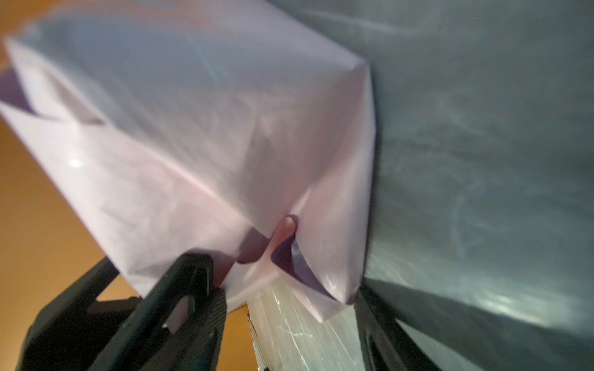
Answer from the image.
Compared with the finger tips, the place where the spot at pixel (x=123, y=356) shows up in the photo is lower.
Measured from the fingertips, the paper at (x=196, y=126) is 8 centimeters away.
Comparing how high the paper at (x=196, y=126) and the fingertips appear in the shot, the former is higher.
